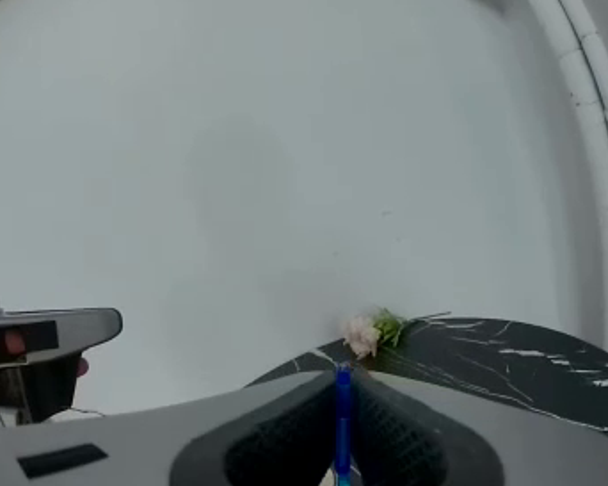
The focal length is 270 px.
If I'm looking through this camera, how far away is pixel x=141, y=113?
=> Roughly 68.9 centimeters.
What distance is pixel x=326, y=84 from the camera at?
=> Roughly 67.7 centimeters.
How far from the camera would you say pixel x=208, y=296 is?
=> Roughly 72.7 centimeters.
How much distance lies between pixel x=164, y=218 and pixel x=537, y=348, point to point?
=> Roughly 92.1 centimeters.
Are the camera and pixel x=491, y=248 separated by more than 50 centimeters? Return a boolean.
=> True
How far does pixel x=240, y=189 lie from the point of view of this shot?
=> Roughly 70.4 centimeters.
